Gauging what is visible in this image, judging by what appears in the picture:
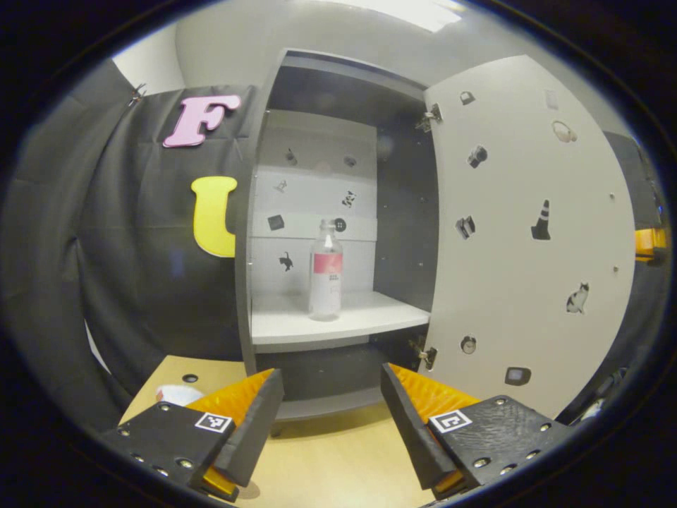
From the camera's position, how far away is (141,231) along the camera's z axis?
0.57 metres

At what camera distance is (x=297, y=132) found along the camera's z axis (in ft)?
1.95

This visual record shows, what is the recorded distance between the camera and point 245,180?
269 millimetres

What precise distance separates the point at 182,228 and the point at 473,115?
2.881 feet

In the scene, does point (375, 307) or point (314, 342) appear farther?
point (314, 342)

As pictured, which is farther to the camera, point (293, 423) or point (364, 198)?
point (364, 198)

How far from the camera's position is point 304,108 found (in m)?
0.56

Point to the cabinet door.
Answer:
(527, 233)

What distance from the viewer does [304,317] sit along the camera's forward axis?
0.42m

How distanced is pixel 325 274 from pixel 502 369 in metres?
0.37

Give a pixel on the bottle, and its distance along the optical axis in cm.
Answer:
(326, 271), 41.2 cm

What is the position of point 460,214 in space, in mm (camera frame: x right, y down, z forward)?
(226, -85, 370)

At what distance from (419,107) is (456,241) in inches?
16.19

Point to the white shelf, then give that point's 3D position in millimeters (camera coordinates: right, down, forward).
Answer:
[333, 326], at (-9, 147, 385)

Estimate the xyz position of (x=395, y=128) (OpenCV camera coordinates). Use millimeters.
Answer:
(175, -428, 562)

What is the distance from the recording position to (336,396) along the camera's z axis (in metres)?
0.41

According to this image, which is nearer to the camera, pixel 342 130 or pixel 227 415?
pixel 227 415

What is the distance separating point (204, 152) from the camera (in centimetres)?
65.8

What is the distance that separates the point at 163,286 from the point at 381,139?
36.87 inches

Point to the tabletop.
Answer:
[333, 466]

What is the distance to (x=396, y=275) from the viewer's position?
1.937 ft
